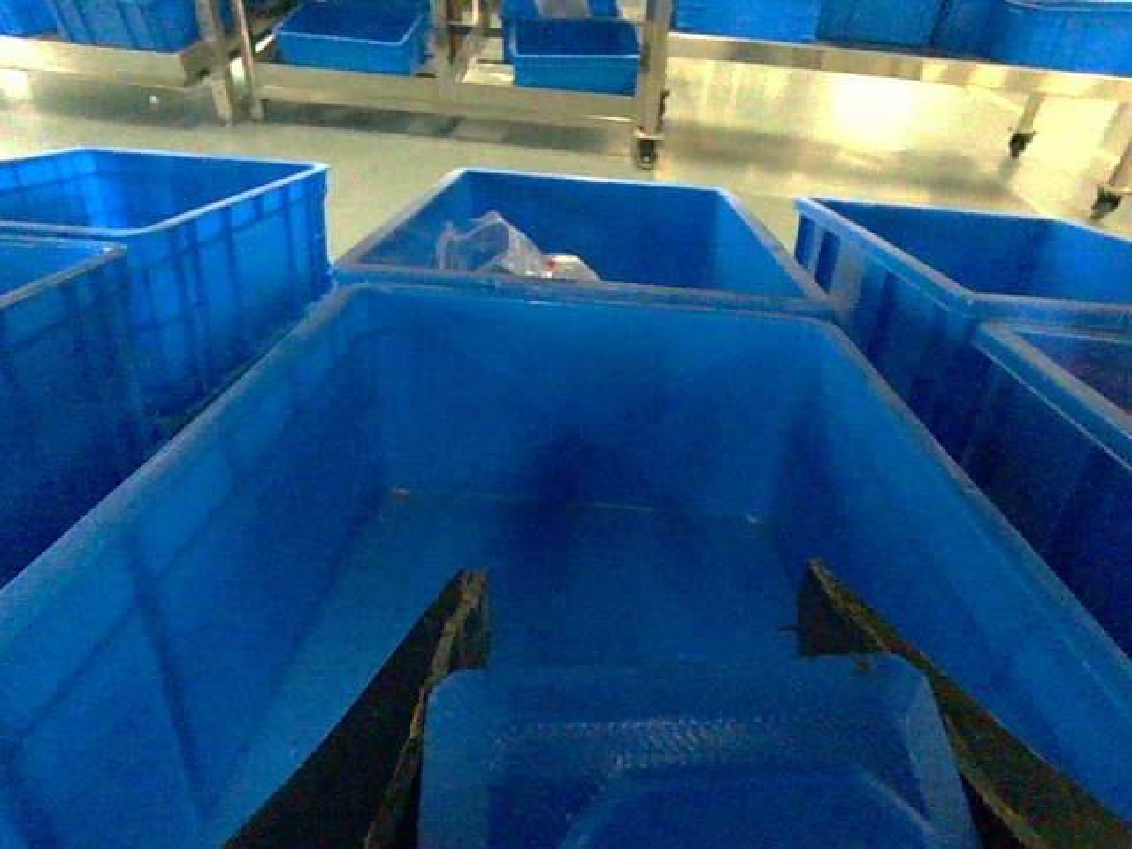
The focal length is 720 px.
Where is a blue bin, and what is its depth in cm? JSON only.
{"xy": [658, 756], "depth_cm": 6.2}
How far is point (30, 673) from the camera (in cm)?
19.2
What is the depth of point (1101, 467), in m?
0.359
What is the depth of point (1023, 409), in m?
0.425
